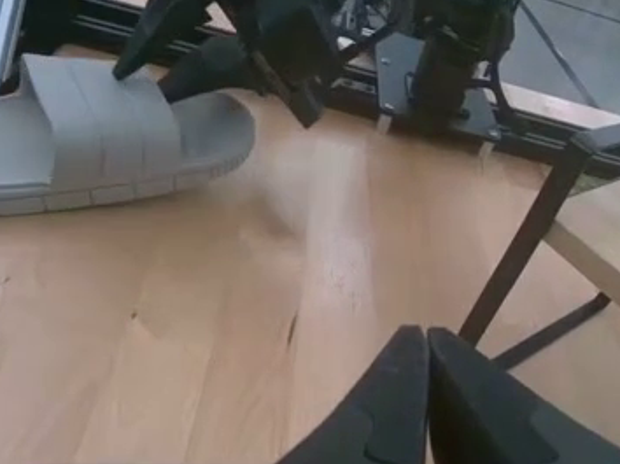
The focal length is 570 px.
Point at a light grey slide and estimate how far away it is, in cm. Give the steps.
Location: (83, 142)
Edges: (23, 56), (39, 210)
Span in pixels = √((39 - 23)² + (210 - 56)²) = 155 px
Physical span ≈ 9.3 cm
Distance from the camera = focal length × physical span / span in pixels = 570 × 9.3 / 155 = 34.2 cm
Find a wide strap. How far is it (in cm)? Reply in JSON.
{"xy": [114, 125], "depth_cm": 33.9}
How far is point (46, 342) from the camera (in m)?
0.288
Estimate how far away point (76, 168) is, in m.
0.335
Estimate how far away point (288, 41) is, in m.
0.332
